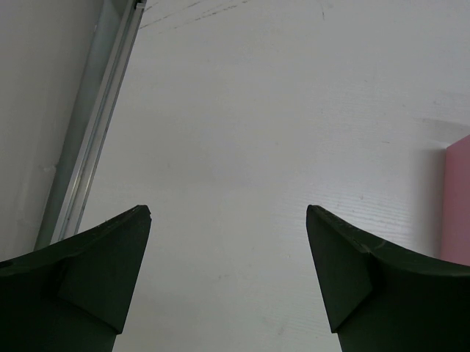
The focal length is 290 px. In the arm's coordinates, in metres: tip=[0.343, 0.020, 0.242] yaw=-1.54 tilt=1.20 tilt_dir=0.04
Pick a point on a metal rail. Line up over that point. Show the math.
Metal rail: pixel (88, 146)
Going straight down, the gripper lands at: (239, 248)
Offset right in the picture ~ -0.238 m
Offset up in the picture ~ 0.161 m
Picture right, in the arm's axes = (cos(yaw), sin(yaw)) = (cos(-1.54), sin(-1.54)) = (0.031, -1.000)
Picture up, in the arm's axes = (-sin(yaw), cos(yaw)) = (1.000, 0.031)
Move = offset right * picture right + offset up * picture up = -0.238 * (0.031, -1.000) + 0.161 * (1.000, 0.031) = (0.154, 0.243) m
New position = tip + move = (0.343, 0.020) + (0.154, 0.243) = (0.497, 0.263) m
Distance to move = sqrt(0.154**2 + 0.243**2) = 0.288 m
Lined up to begin with (within 0.02 m)? 0.288 >= 0.02, so no
